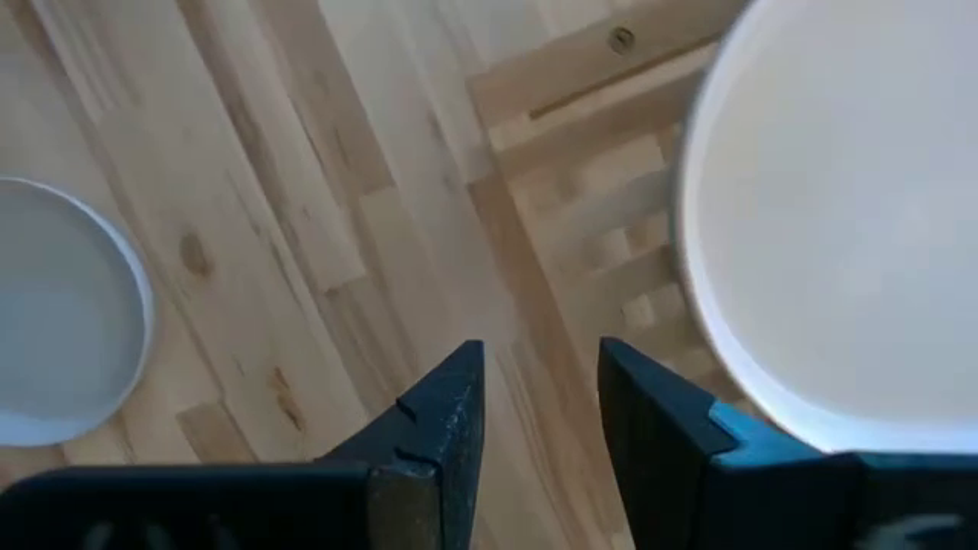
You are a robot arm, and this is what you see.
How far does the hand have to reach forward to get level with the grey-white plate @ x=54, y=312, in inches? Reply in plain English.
Counting only the direction the gripper points, the grey-white plate @ x=54, y=312 is ahead of the jaw tips by 8.9 inches.
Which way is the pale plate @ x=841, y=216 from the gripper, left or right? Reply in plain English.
Aligning the TCP with the pale plate @ x=841, y=216 requires a shift to the right.
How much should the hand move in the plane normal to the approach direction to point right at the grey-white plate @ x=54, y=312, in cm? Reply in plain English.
To center the grey-white plate @ x=54, y=312 on the tool axis, the gripper moves 33.2 centimetres left and 9.3 centimetres down.
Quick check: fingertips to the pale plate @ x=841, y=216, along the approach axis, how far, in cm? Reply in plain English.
Depth-wise, along the approach, the pale plate @ x=841, y=216 lies in front of the fingers by 6.7 centimetres.
